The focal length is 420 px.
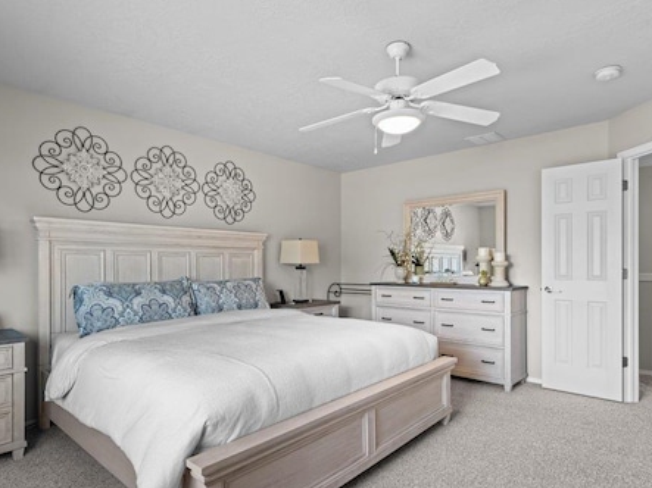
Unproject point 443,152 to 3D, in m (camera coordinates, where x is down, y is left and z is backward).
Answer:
(-1.05, -1.36, -4.96)

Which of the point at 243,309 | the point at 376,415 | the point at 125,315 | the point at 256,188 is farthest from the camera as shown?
the point at 256,188

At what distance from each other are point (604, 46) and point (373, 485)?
2878 mm

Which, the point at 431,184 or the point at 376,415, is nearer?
the point at 376,415

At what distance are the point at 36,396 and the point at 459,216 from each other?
4.35 metres

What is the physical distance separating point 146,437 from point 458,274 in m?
3.89

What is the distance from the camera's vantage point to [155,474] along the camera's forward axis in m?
1.53

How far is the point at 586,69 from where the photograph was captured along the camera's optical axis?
291cm

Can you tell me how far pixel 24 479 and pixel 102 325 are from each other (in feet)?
3.17

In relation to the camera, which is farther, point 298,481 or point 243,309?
point 243,309

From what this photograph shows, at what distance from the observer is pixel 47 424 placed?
299cm

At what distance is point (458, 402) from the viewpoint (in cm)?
361

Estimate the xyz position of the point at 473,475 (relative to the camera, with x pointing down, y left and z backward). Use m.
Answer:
(1.33, -0.84, -2.34)

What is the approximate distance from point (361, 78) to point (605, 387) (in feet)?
10.9

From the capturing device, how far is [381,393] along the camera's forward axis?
7.74 feet

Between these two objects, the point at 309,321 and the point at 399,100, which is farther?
the point at 309,321

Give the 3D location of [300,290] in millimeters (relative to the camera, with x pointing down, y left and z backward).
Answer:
(594, 317, -5259)

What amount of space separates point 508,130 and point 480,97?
39.9 inches

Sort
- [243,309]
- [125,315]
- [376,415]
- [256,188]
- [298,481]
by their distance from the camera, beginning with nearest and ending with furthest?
[298,481]
[376,415]
[125,315]
[243,309]
[256,188]

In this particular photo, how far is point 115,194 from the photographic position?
364cm

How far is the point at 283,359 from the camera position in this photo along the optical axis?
2.07 meters

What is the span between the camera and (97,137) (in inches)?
140

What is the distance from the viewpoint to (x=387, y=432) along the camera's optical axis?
246 centimetres
